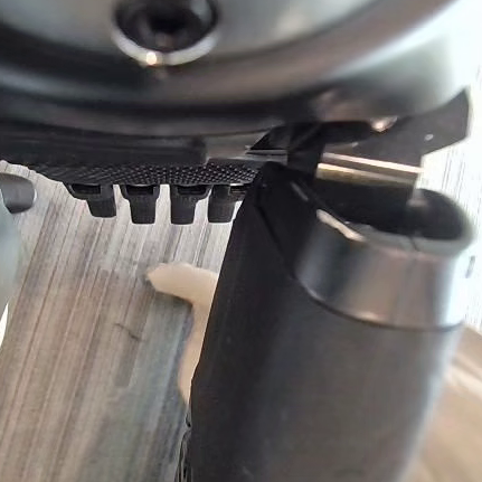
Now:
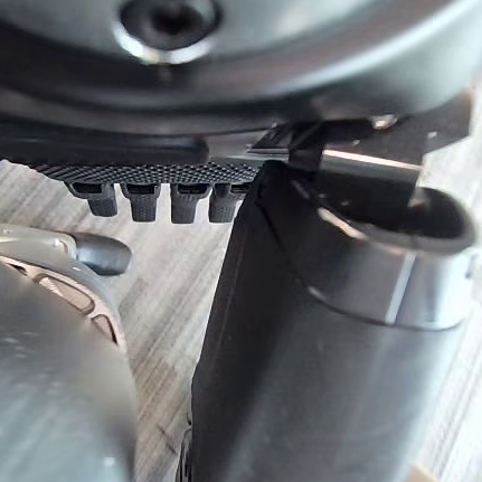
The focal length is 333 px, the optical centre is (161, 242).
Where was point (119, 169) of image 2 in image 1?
on the gripper
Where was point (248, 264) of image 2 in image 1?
on the gripper
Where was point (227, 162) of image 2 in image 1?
on the gripper
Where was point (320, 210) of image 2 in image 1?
on the gripper
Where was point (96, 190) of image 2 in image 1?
on the gripper
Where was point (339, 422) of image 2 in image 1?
moved
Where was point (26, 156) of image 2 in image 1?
on the gripper
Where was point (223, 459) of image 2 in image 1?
on the gripper
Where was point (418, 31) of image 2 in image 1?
on the gripper
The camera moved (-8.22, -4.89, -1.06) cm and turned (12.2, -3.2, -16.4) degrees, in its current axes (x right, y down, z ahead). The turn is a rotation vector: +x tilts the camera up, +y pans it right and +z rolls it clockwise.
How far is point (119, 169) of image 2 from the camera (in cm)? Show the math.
Match in image 1: it moves with the camera, so can't triangulate
Estimated depth ≈ 8.4 cm
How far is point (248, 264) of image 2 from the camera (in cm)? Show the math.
Match in image 1: it moves with the camera, so can't triangulate
Estimated depth ≈ 6.2 cm
